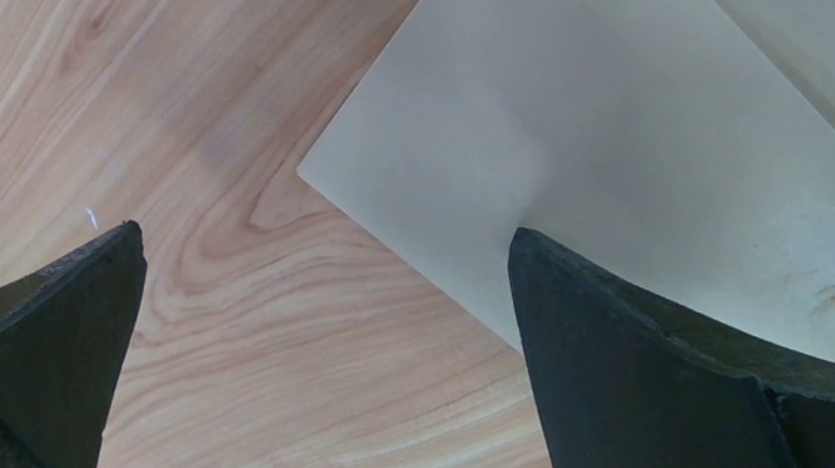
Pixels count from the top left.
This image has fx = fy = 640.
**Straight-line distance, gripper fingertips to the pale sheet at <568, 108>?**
Roughly 61mm.

